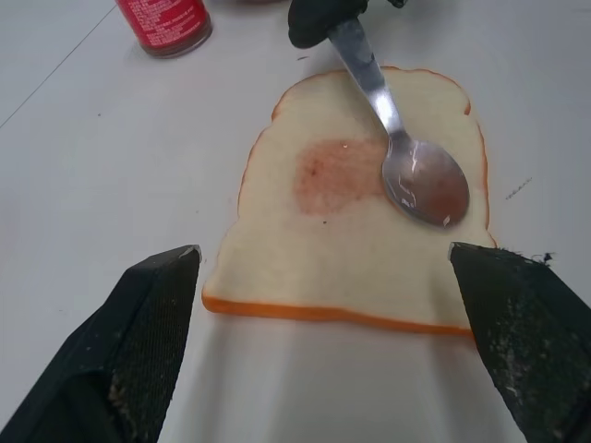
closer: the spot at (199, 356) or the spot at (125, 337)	the spot at (125, 337)
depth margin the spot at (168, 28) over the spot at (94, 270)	0.078 metres
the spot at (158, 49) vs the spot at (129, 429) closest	the spot at (129, 429)
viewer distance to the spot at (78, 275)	0.175 metres
